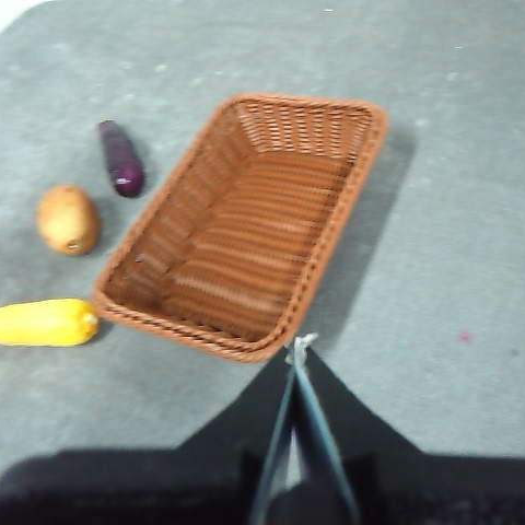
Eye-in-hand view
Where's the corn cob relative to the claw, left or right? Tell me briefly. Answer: For the corn cob, it's left.
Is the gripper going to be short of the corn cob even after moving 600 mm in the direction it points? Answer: No
